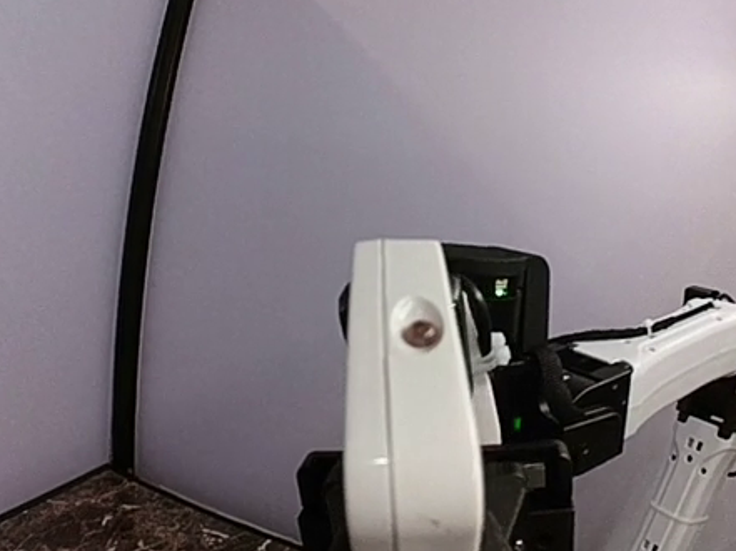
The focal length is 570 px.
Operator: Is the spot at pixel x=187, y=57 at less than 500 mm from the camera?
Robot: No
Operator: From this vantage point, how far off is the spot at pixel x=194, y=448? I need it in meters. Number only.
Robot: 0.876
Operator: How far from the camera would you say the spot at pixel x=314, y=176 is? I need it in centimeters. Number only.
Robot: 77.1
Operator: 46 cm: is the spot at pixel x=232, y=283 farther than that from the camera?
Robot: Yes
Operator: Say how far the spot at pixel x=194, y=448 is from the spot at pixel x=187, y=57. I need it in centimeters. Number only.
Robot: 61.9
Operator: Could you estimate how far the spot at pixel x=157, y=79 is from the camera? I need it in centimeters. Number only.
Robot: 81.5
